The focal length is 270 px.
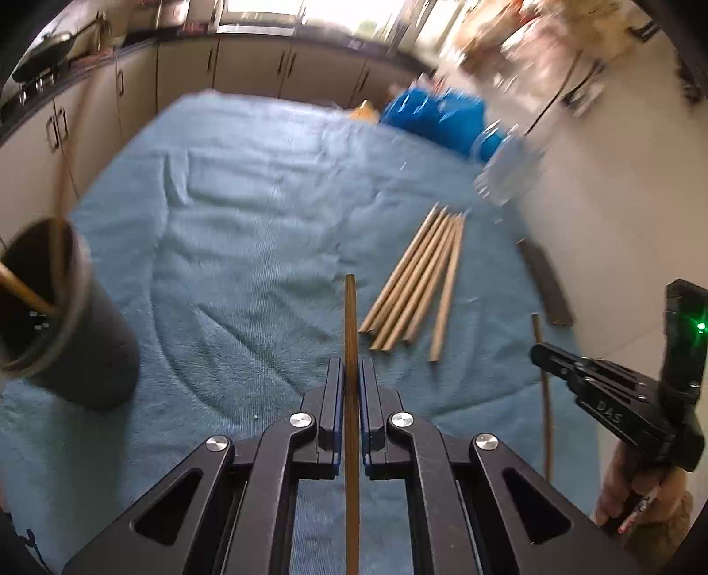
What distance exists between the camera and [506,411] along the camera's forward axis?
0.218 meters

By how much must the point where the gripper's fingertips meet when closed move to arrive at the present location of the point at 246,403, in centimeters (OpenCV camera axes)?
(-6.8, 3.5, 2.7)

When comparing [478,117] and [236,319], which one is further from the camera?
[478,117]

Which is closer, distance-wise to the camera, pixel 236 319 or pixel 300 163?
pixel 236 319

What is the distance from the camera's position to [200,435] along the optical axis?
5.30 inches

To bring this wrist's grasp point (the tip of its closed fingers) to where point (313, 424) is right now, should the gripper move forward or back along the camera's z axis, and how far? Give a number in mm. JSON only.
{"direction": "back", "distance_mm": 58}

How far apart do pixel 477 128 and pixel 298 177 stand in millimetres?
563

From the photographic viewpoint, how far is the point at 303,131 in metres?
0.358

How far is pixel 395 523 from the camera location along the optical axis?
0.457 feet

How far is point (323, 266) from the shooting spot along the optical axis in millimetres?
236

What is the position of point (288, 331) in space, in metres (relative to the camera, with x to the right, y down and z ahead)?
(-0.046, 0.026, 0.195)

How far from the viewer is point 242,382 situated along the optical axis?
16.4cm

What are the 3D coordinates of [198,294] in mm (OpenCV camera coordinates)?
(-116, -1, 183)

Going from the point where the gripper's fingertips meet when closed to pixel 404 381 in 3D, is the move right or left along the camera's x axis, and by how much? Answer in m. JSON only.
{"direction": "right", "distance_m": 0.042}

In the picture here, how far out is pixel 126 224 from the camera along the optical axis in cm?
18.5

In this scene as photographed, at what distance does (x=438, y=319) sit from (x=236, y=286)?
18.0 centimetres

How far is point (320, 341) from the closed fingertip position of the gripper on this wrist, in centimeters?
7.2

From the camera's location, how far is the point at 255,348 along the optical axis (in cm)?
18.0

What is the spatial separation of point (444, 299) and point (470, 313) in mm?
37

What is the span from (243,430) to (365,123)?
0.520 m

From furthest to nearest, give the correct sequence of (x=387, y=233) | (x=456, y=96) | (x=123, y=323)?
(x=456, y=96) → (x=387, y=233) → (x=123, y=323)

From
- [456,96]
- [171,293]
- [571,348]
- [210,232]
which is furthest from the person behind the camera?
[456,96]

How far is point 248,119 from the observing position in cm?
33.8

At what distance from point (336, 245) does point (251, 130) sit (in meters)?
0.243

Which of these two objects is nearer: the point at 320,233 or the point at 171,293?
the point at 171,293

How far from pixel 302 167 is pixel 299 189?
0.150ft

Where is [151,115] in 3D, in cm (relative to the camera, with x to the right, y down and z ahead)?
(-109.4, -98.6, 92.2)
